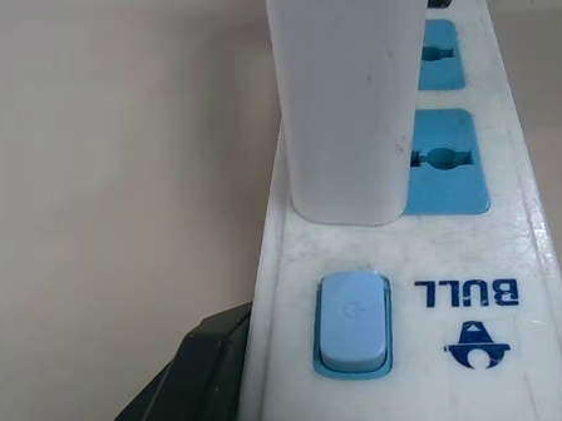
Prompt: Judging by the image, how wide do you think the blue switch near x=353, y=337 is?
Response: about 11 mm

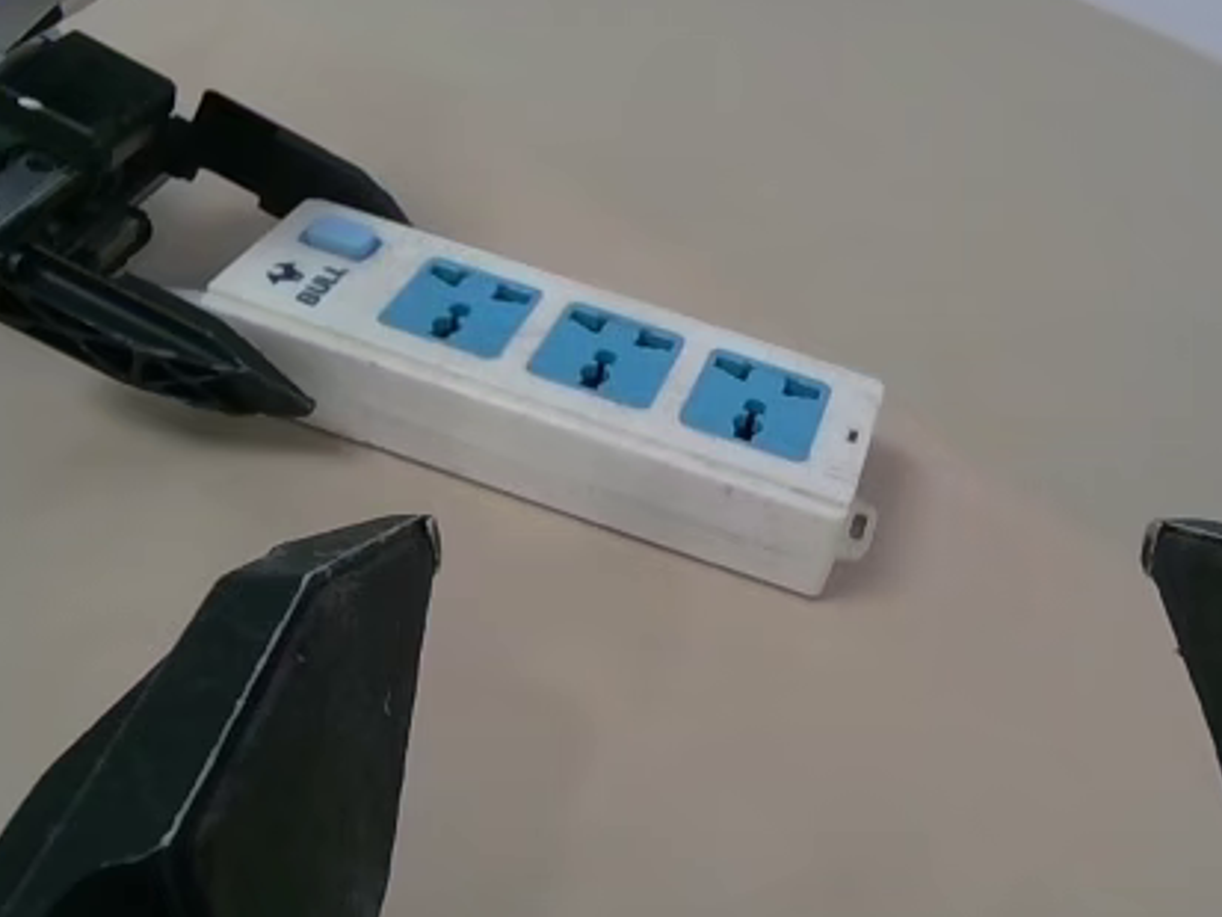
Prompt: Judging by the image, how wide do you think the long white plastic power strip near x=711, y=445 is?
Response: about 62 mm

